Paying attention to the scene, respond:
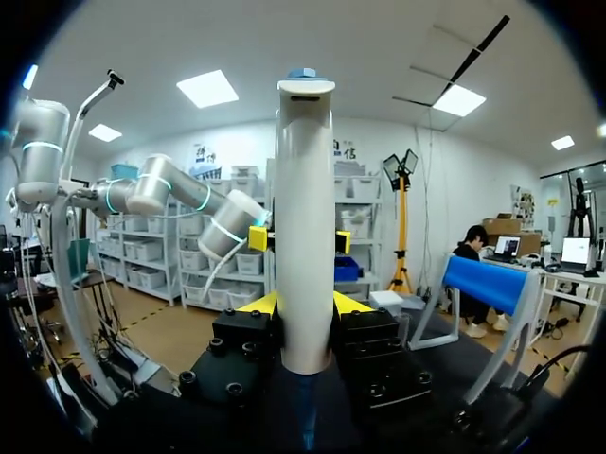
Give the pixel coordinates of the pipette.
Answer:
(303, 228)

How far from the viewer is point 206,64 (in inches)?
53.33

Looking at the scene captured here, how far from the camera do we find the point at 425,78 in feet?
4.70

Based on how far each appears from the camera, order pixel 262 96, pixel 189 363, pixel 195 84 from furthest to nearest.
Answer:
pixel 262 96 > pixel 195 84 > pixel 189 363

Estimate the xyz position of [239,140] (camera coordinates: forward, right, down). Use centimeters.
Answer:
(262.5, -98.6, -116.8)

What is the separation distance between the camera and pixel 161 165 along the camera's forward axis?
1.531ft

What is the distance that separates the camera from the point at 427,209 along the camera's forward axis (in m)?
2.46

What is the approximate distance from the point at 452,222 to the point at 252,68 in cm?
328.7

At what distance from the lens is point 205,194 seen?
0.63m

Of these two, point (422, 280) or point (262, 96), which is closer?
point (262, 96)

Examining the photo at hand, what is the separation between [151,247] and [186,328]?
56.11 inches

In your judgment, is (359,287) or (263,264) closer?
(263,264)

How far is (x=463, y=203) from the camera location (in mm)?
2439

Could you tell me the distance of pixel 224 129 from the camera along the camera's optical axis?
2650 mm

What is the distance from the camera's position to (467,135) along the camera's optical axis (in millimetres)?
2414

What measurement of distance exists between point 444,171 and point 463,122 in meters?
0.89

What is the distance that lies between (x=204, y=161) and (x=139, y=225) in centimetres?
143.9

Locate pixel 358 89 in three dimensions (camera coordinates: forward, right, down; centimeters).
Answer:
(189.4, 59.3, -151.9)
